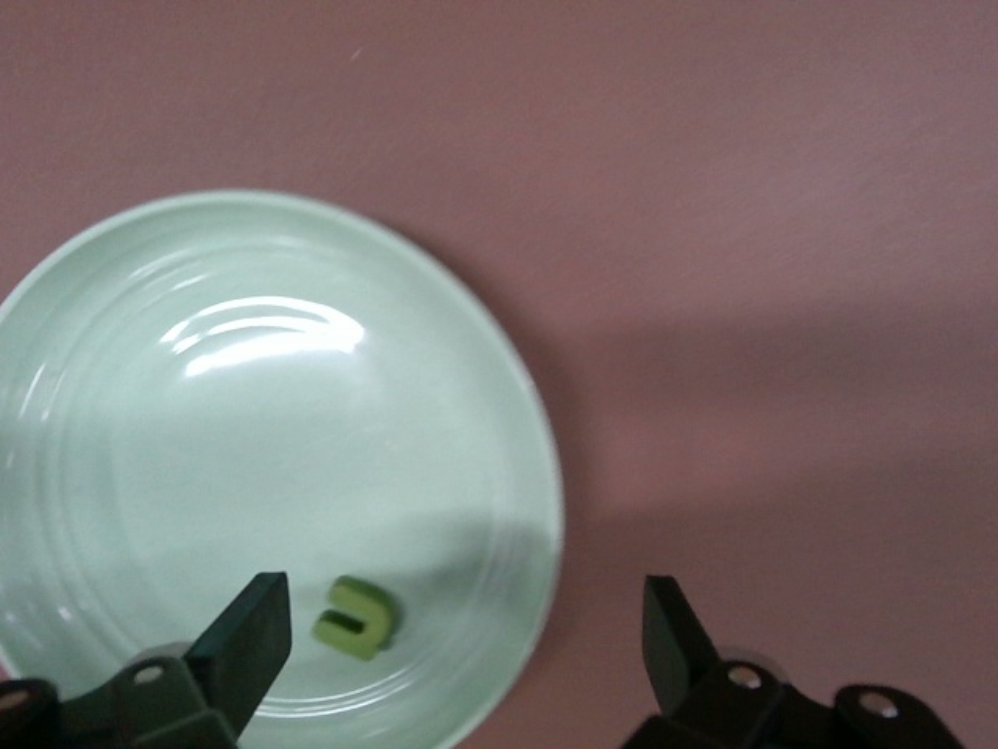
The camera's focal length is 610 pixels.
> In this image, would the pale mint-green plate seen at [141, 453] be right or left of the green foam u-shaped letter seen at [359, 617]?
left
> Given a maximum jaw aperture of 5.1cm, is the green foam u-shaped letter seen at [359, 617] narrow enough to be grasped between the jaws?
yes
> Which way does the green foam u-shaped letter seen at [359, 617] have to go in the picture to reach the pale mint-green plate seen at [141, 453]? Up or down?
up
